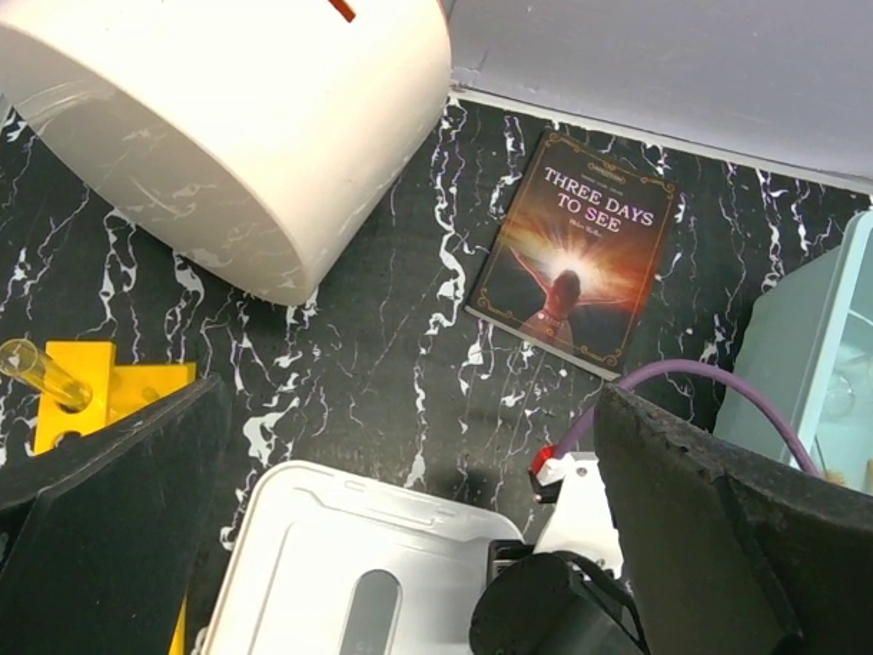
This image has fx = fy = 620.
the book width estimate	14.4 centimeters
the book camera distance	55.1 centimeters
